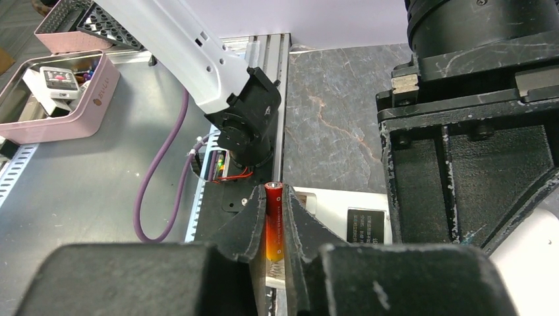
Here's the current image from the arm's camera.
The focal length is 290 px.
Depth comparison of the point at (488, 93) and the point at (230, 135): the farther is the point at (230, 135).
The point at (254, 27) and the point at (120, 105) are 322 mm apart.
The point at (150, 227) is at a depth of 415 mm.
The real-world distance between the point at (150, 227) and the point at (488, 93) is approximately 427 mm.
Measured from the camera, the closer of the point at (252, 110) and the point at (254, 27) is the point at (252, 110).
Between the point at (230, 135) and the point at (449, 162), the distance is 262 mm.
